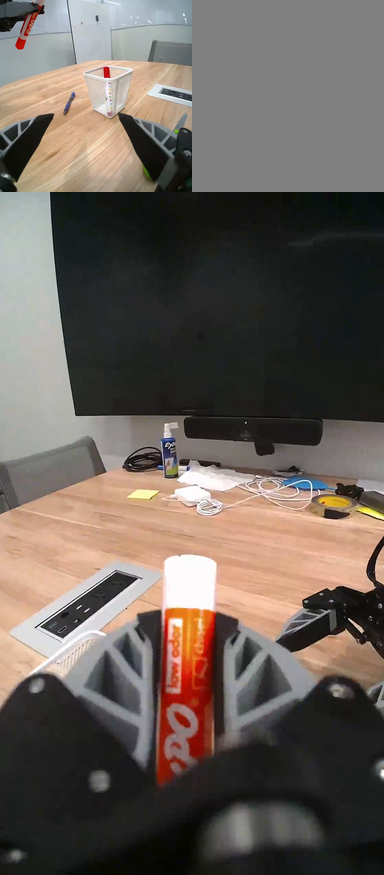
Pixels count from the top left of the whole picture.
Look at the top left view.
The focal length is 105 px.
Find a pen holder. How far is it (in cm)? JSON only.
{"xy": [108, 95], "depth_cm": 22.6}
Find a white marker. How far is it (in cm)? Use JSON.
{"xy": [30, 21], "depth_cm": 16.5}
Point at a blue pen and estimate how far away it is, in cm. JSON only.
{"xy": [68, 103], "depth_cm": 33.8}
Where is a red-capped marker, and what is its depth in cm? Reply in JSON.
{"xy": [106, 72], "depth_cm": 29.6}
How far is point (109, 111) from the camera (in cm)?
25.1
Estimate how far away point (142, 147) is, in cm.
7.2
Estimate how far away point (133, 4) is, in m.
2.08
